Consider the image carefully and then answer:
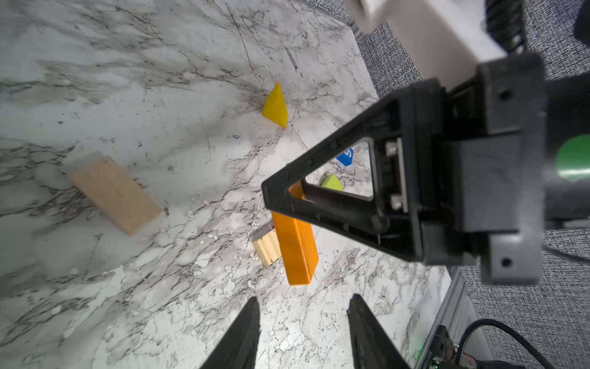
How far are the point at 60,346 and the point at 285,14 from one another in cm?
51.2

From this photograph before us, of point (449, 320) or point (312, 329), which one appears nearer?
point (312, 329)

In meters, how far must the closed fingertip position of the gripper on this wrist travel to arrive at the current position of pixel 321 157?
0.066

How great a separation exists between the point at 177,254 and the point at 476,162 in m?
0.225

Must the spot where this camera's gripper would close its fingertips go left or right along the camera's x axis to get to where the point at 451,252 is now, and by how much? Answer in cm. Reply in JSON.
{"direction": "right", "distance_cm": 5.8}

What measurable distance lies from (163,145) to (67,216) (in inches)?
3.51

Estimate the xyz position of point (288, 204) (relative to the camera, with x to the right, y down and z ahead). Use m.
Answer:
(-0.008, 0.007, 0.110)

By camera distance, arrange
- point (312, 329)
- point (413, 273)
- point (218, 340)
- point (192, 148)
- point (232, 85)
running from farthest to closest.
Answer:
point (413, 273) → point (232, 85) → point (312, 329) → point (192, 148) → point (218, 340)

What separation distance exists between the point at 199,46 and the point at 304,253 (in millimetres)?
290

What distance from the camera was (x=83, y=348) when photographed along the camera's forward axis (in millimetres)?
145

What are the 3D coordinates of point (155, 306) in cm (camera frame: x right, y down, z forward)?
(-12.6, 9.2, 17.4)

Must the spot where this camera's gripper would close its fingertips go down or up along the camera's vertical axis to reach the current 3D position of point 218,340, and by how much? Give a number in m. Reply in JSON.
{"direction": "down", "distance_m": 0.082}

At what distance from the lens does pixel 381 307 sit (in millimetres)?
343

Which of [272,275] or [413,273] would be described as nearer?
[272,275]

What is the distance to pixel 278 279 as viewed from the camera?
247mm

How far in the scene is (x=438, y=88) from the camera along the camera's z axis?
0.070 meters

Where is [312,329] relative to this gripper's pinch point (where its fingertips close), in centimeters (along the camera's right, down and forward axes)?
(1.1, 11.2, 16.2)

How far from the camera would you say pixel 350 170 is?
394mm

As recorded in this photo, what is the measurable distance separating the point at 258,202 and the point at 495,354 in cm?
76.4

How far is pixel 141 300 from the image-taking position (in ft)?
0.557

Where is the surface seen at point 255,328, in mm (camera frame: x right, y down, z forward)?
(-19, 52, 82)

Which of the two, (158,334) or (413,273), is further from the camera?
(413,273)

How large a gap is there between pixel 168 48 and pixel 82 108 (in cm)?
11.4

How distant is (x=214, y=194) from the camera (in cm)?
22.9

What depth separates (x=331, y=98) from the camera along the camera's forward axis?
421 mm

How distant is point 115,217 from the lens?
0.537 ft

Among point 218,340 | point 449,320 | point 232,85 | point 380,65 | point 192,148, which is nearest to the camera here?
point 218,340
